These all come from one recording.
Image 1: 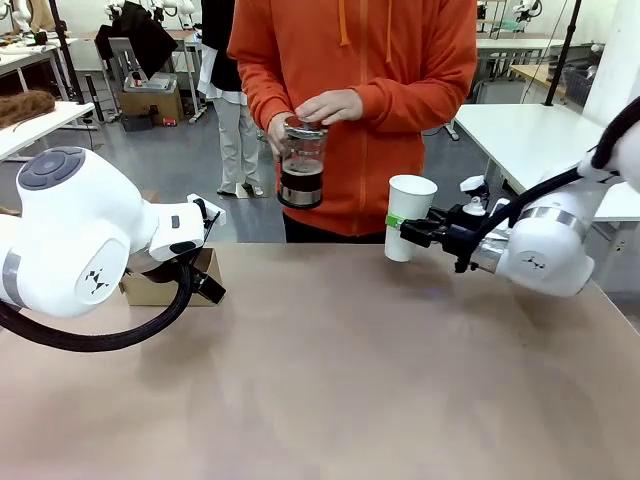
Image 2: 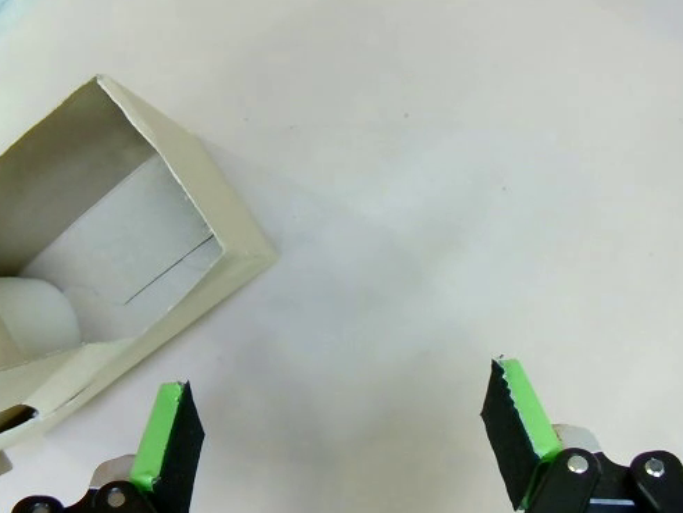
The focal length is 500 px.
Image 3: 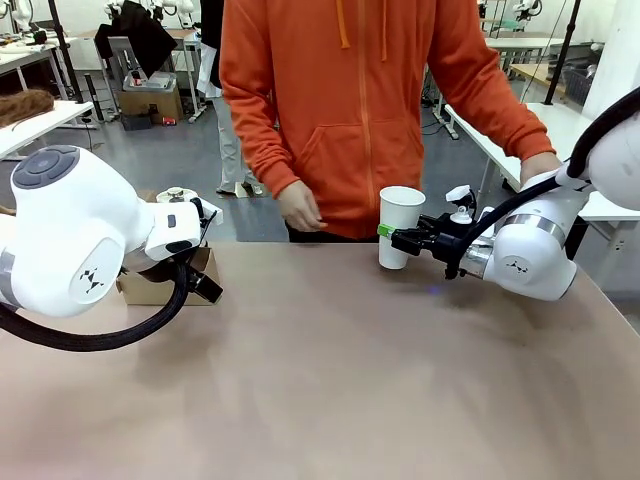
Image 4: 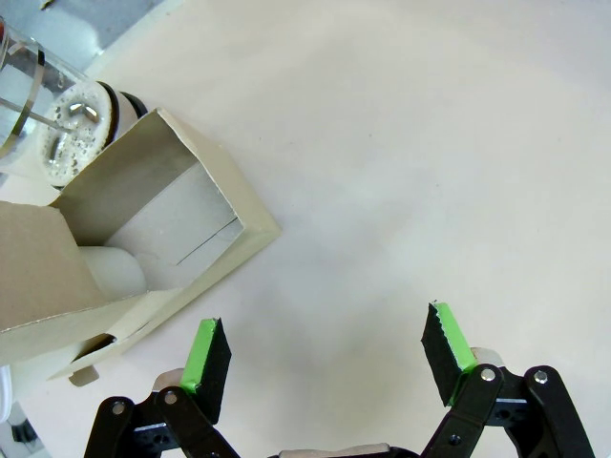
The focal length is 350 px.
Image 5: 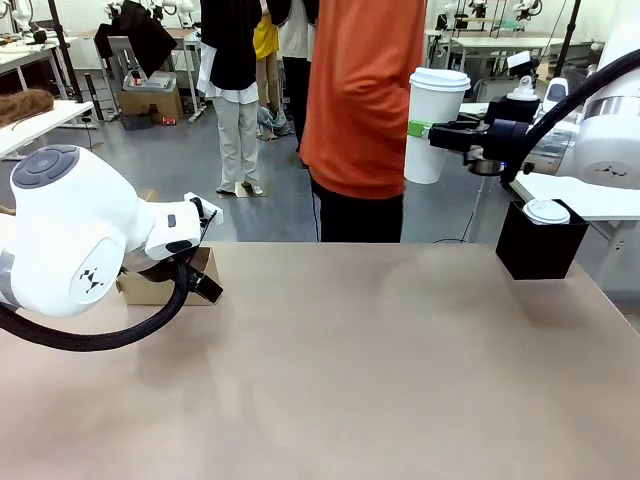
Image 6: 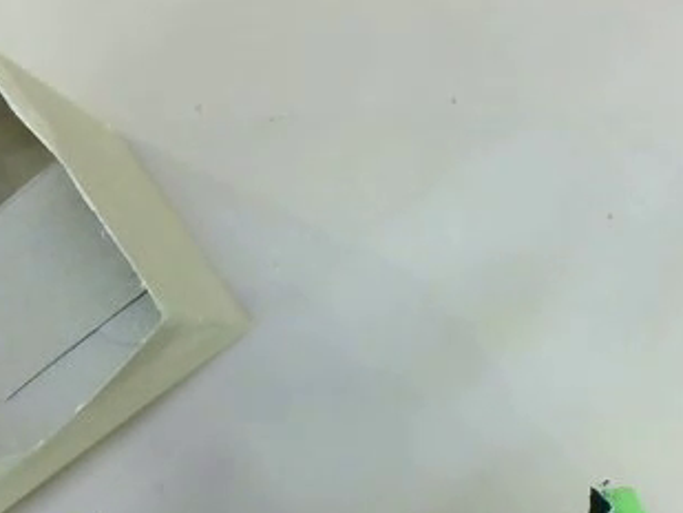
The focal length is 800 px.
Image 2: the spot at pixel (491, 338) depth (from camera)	23 cm.
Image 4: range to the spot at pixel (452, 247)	23 cm.
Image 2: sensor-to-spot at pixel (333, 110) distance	25 cm.
